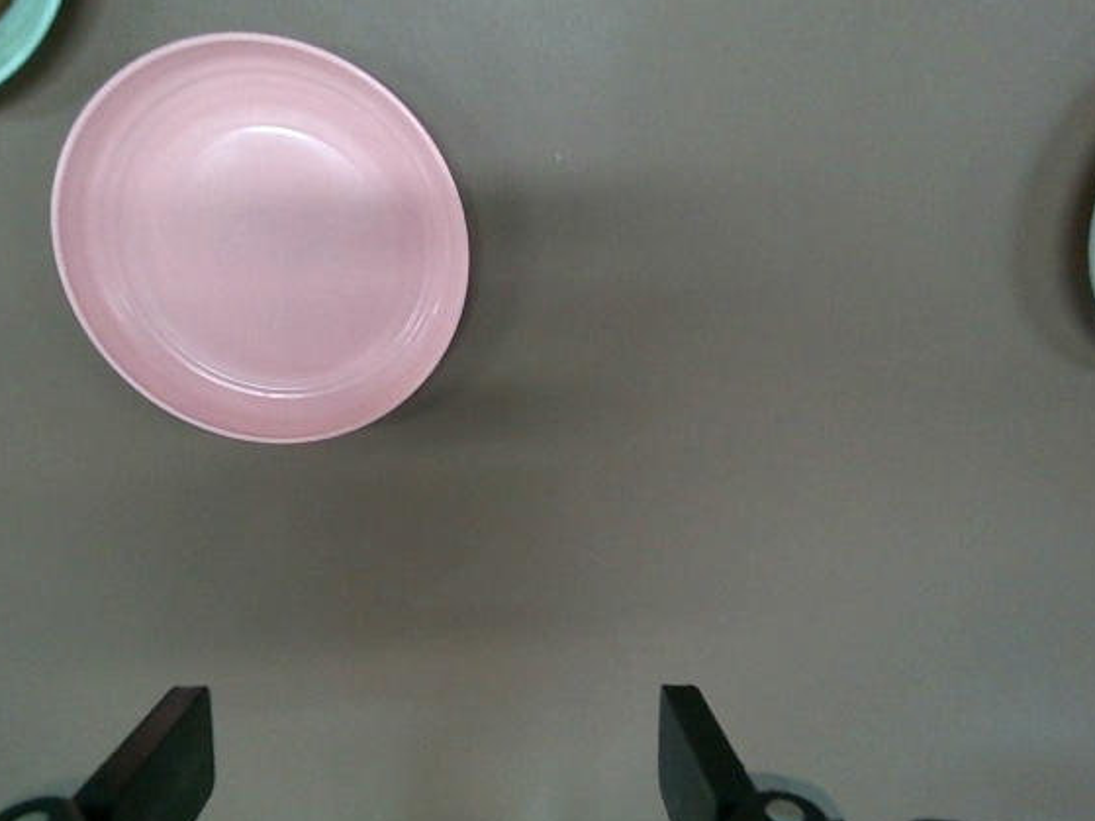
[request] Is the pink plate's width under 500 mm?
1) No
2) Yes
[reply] 2
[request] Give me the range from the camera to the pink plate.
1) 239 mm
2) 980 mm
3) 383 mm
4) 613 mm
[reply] 3
